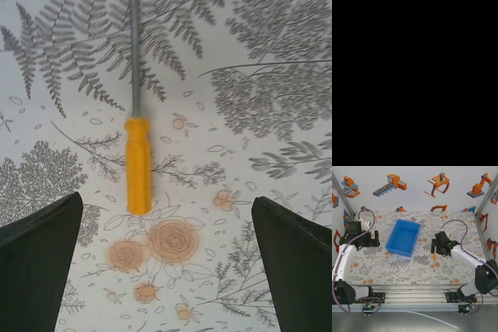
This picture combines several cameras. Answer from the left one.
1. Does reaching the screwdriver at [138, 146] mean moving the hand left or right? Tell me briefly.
The screwdriver at [138, 146]? left.
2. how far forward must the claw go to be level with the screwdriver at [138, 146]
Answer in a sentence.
It's 5.8 cm.
